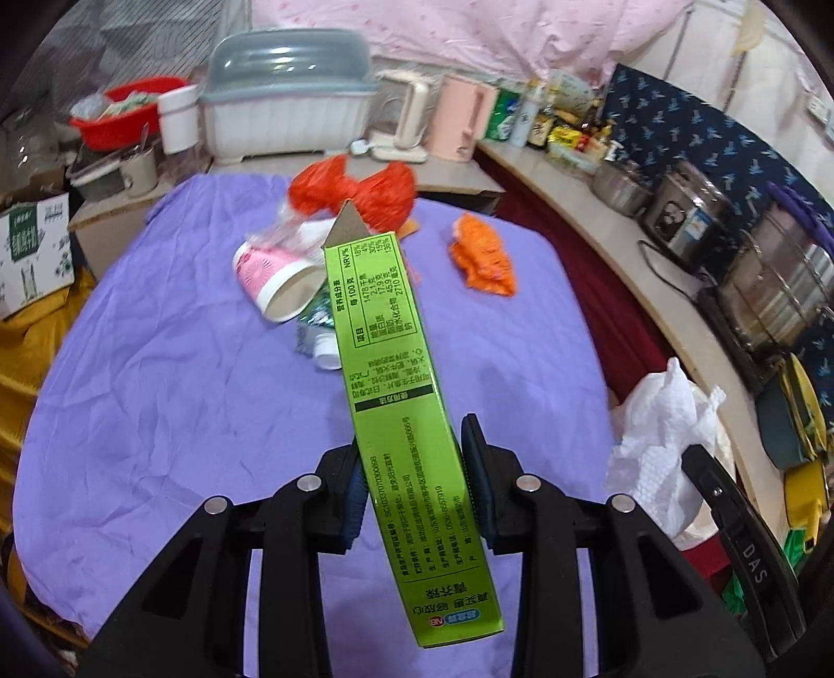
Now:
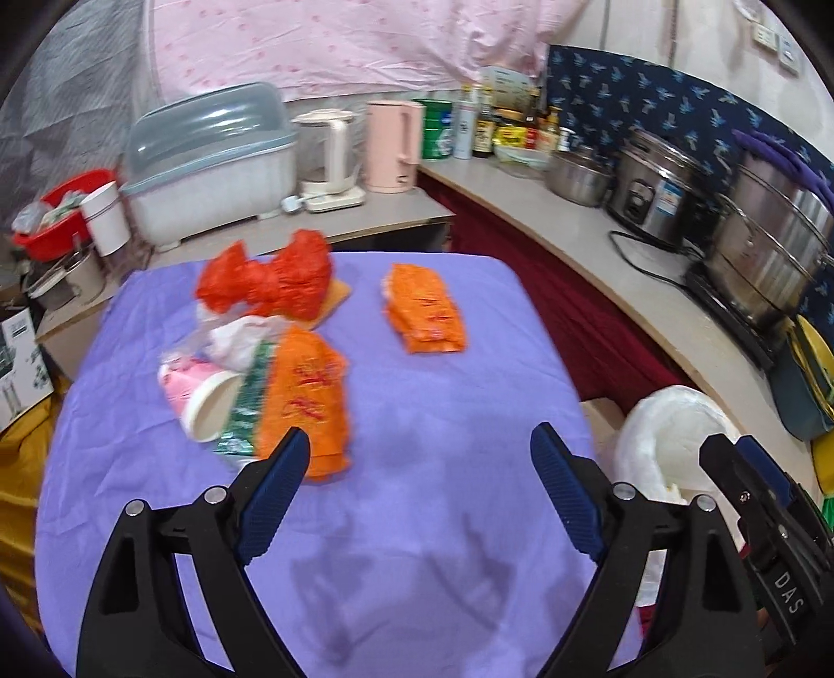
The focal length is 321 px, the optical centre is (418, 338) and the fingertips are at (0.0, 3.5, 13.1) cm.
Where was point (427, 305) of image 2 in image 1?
[488, 253]
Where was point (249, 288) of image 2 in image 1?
[342, 198]
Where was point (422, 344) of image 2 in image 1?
[481, 281]
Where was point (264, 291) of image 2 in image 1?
[355, 203]
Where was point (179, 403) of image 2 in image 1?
[257, 280]
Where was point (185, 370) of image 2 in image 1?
[270, 251]
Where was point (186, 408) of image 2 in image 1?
[265, 285]
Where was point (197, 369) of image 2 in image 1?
[281, 253]
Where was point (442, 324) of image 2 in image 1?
[500, 269]
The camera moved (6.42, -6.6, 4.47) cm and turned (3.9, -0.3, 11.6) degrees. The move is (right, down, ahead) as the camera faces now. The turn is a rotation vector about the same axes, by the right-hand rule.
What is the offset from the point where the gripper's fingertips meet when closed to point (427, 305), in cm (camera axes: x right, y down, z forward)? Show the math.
Same point in image 1: (488, 253)
Lens distortion: small
Corrected for the turn = (488, 253) rotated by (-3.9, 0.3, -11.6) degrees = (473, 264)
Disparity in x = 473 - 427 = 46 px
Pixels from centre = 473 - 418 = 55 px
Depth = (focal length * move right - pixels from centre * move ahead) / disparity = (321 * 6.42 - 55 * 4.47) / 46 = (2060.82 - 245.85) / 46 = 1814.97 / 46 = 39.5 cm
Right of the camera = (x - centre x) * depth / focal length = (427 - 418) * 39.5 / 321 = 1.1 cm
Down from the camera = (y - centre y) * depth / focal length = (305 - 338) * 39.5 / 321 = -4.1 cm
Offset = (right, down, depth) - fingertips = (1.1, -4.1, 39.5) - (0.0, 3.5, 13.1) = (1.1, -7.6, 26.4) cm
Between the fingers? no
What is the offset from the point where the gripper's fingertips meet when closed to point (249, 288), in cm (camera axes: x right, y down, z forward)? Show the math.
Same point in image 1: (342, 198)
Lens distortion: too large to triangulate
Depth: about 30.8 cm
Right of the camera: about -18.0 cm
Down from the camera: about -5.3 cm
Offset = (right, down, depth) - fingertips = (-18.0, -5.3, 30.8) - (0.0, 3.5, 13.1) = (-18.0, -8.8, 17.7) cm
Between the fingers? no
